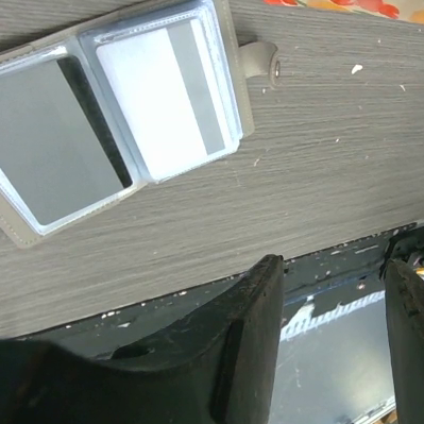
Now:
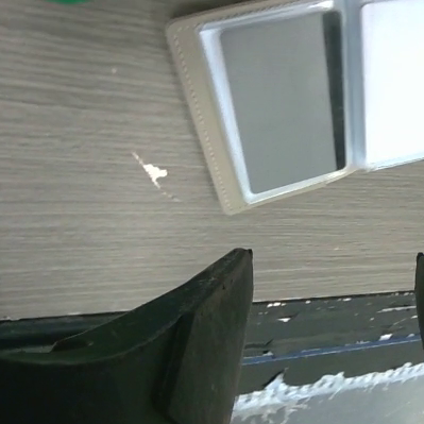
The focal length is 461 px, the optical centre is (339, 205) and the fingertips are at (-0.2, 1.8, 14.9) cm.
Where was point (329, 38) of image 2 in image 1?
[73, 79]
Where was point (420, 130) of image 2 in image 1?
[194, 139]
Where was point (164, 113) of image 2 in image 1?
out of view
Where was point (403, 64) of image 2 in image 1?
[155, 89]
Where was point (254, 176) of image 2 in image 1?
[38, 210]
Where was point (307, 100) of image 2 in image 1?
[70, 135]
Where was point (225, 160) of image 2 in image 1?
[2, 202]
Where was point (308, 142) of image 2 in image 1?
[84, 170]
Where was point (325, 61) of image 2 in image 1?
[76, 99]
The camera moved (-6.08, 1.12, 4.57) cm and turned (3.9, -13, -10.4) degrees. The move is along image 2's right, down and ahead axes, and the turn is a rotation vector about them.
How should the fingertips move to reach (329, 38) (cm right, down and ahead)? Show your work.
Match in image 1: (73, 79)
Lens distortion: small
Without the rotation = (73, 79) rotated by (-3.9, 13, 10.4) degrees = (222, 90)
Disparity in x = 222 - 329 = -107 px
Pixels from centre = 222 - 339 = -117 px
Depth = (focal length * move right - pixels from centre * move ahead) / disparity = (461 * (-6.08) - (-117) * 4.57) / (-107) = (-2802.88 - (-534.69)) / (-107) = -2268.19 / (-107) = 21.2 cm
Right of the camera = (x - centre x) * depth / focal length = (329 - 339) * 21.2 / 461 = -0.5 cm
Down from the camera = (y - centre y) * depth / focal length = (38 - 205) * 21.2 / 461 = -7.7 cm
Offset = (right, down, depth) - fingertips = (-0.5, -7.7, 21.2) - (-0.2, 1.8, 14.9) = (-0.3, -9.5, 6.3) cm
Would closing now pinch that exact spot? no
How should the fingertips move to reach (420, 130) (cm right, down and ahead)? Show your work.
Match in image 1: (194, 139)
Lens distortion: small
Without the rotation = (194, 139) rotated by (-3.9, 13, 10.4) degrees = (314, 158)
Disparity in x = 314 - 420 = -106 px
Pixels from centre = 314 - 339 = -25 px
Depth = (focal length * move right - pixels from centre * move ahead) / disparity = (461 * (-6.08) - (-25) * 4.57) / (-106) = (-2802.88 - (-114.25)) / (-106) = -2688.63 / (-106) = 25.4 cm
Right of the camera = (x - centre x) * depth / focal length = (420 - 339) * 25.4 / 461 = 4.5 cm
Down from the camera = (y - centre y) * depth / focal length = (130 - 205) * 25.4 / 461 = -4.1 cm
Offset = (right, down, depth) - fingertips = (4.5, -4.1, 25.4) - (-0.2, 1.8, 14.9) = (4.7, -5.9, 10.5) cm
Would closing now pinch that exact spot? no
